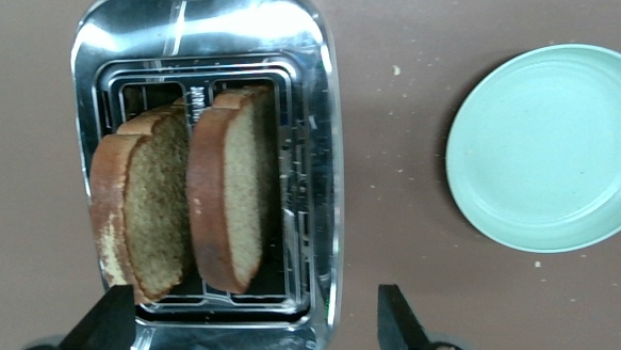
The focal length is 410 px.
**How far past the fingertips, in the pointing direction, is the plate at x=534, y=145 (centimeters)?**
23.7 cm.

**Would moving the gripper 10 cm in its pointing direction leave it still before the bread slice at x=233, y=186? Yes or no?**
No.

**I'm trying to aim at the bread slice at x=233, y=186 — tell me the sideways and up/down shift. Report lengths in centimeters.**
Slide 1.5 cm left and 3.4 cm up.

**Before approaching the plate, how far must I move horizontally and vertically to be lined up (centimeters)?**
Approximately 25.3 cm right and 3.3 cm up.

